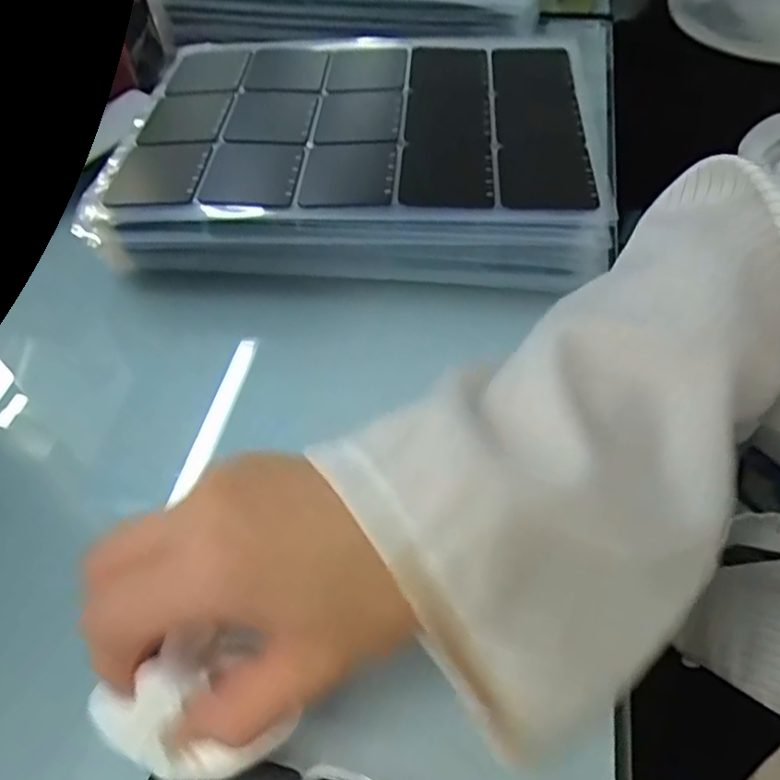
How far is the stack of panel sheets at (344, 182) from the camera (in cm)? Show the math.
Edges: (76, 212), (614, 212)
Real size ≈ 33.6 cm
Size in the image = 614 − 76 = 538 px
Focal length ≈ 670 px
Distance = focal length × real size / size in the image = 670 × 33.6 / 538 = 41.8 cm
